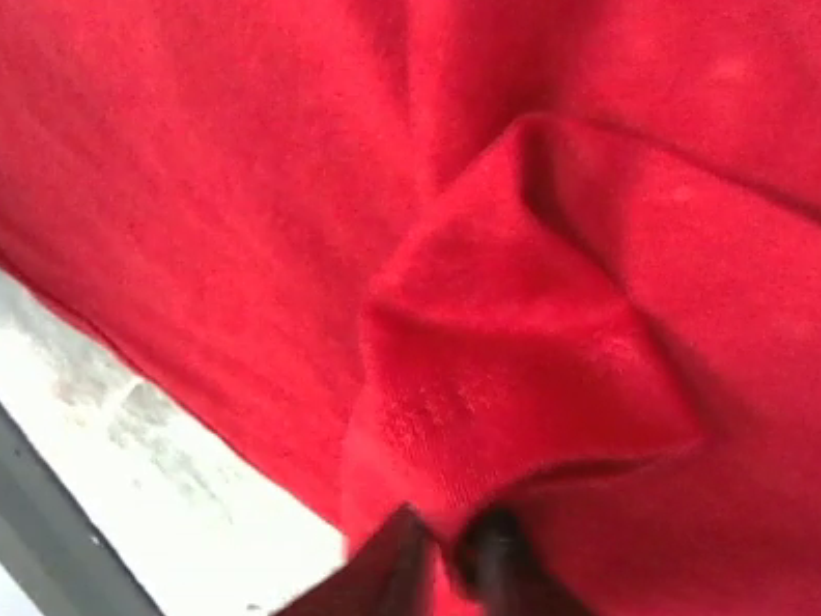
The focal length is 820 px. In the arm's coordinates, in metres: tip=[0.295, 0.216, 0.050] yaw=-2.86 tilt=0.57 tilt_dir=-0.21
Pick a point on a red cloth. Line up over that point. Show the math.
Red cloth: pixel (699, 239)
Where the gripper would land: (527, 432)
Error right in the picture ≈ 0.030 m
Error up in the picture ≈ 0.049 m
Picture right, in the arm's axes = (cos(yaw), sin(yaw)) = (cos(-2.86), sin(-2.86)) = (-0.961, -0.278)
Picture up, in the arm's axes = (-sin(yaw), cos(yaw)) = (0.278, -0.961)
Move = error right × picture right + error up × picture up = 0.030 × (-0.961, -0.278) + 0.049 × (0.278, -0.961) = (-0.015, -0.055) m
New position = tip + move = (0.295, 0.216) + (-0.015, -0.055) = (0.280, 0.161) m
Distance to move = √((-0.015)² + (-0.055)²) = 0.057 m
Lined up to begin with (within 0.02 m)? 0.057 ≥ 0.02, so no
